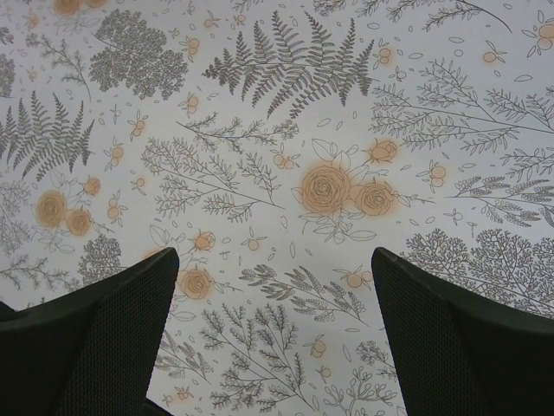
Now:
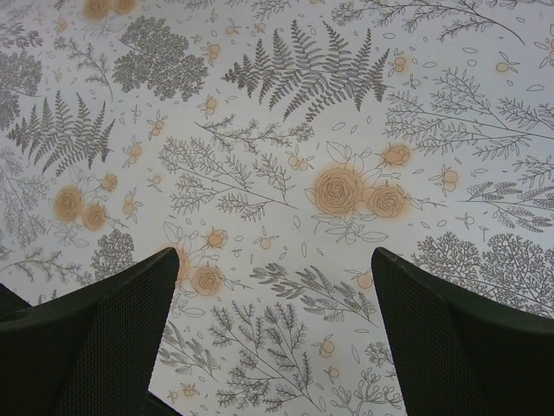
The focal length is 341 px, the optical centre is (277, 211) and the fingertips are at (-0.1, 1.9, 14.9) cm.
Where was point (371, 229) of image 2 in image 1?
[359, 228]
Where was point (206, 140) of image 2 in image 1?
[189, 140]
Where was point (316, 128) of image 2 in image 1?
[301, 125]
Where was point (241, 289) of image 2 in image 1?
[231, 291]
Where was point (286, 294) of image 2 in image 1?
[276, 295]
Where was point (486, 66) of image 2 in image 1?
[472, 56]
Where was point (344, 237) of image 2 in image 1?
[332, 237]
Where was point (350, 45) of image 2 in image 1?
[333, 36]
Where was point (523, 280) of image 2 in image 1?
[511, 275]
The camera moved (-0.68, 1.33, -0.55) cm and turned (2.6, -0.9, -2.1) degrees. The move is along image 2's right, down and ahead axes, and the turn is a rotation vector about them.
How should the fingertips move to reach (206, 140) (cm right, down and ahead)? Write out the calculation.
Same point in image 1: (189, 140)
Lens distortion: small
Without the rotation = (189, 140) rotated by (-2.6, 0.9, 2.1) degrees = (198, 153)
Shift in y = 153 - 140 = 13 px
Pixels from centre = 153 - 211 = -58 px
Depth = (focal length × move down - pixels from centre × move ahead) / shift = (341 × 1.33 - (-58) × (-0.55)) / 13 = (453.53 - 31.9) / 13 = 421.63 / 13 = 32.4 cm
Right of the camera = (x - centre x) × depth / focal length = (206 - 277) × 32.4 / 341 = -6.7 cm
Down from the camera = (y - centre y) × depth / focal length = (140 - 211) × 32.4 / 341 = -6.7 cm
From the fingertips = (right, down, depth) - fingertips = (-6.7, -6.7, 32.4) - (-0.1, 1.9, 14.9) = (-6.6, -8.6, 17.5) cm
Between the fingers? no
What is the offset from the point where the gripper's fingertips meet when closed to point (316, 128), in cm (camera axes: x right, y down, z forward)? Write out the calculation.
Same point in image 1: (301, 125)
Lens distortion: small
Without the rotation = (301, 125) rotated by (-2.6, 0.9, 2.1) degrees = (309, 142)
Shift in y = 142 - 128 = 14 px
Pixels from centre = 142 - 211 = -69 px
Depth = (focal length × move down - pixels from centre × move ahead) / shift = (341 × 1.33 - (-69) × (-0.55)) / 14 = (453.53 - 37.95) / 14 = 415.58 / 14 = 29.7 cm
Right of the camera = (x - centre x) × depth / focal length = (316 - 277) × 29.7 / 341 = 3.4 cm
Down from the camera = (y - centre y) × depth / focal length = (128 - 211) × 29.7 / 341 = -7.2 cm
From the fingertips = (right, down, depth) - fingertips = (3.4, -7.2, 29.7) - (-0.1, 1.9, 14.9) = (3.5, -9.1, 14.8) cm
Between the fingers? no
